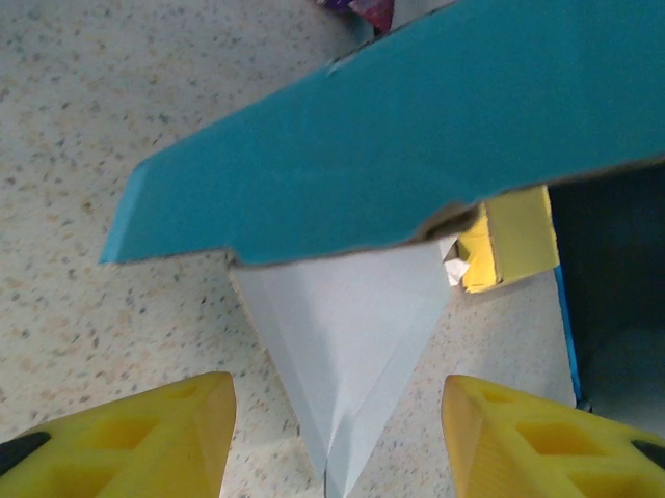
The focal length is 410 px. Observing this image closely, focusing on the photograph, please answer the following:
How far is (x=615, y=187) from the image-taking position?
1.985 ft

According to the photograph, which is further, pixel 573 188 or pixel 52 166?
pixel 573 188

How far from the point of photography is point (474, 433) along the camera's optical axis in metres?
0.073

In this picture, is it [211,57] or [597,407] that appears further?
[597,407]

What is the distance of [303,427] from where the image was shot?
0.660 feet

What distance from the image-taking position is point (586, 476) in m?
0.057

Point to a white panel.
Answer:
(348, 353)

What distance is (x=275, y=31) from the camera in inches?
9.20

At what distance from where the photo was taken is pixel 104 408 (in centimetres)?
7.2

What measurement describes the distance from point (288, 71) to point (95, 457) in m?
0.224

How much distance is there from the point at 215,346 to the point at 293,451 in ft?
0.223

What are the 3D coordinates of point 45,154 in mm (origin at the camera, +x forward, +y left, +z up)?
(138, 99, 33)

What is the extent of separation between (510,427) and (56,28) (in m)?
0.190

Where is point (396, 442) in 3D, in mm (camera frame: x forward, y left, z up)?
(254, -40, -123)

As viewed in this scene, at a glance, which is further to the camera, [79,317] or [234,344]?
[234,344]

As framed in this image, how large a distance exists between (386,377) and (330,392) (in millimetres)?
52

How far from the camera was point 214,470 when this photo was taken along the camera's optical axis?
81 mm

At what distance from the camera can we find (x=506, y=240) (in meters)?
0.372
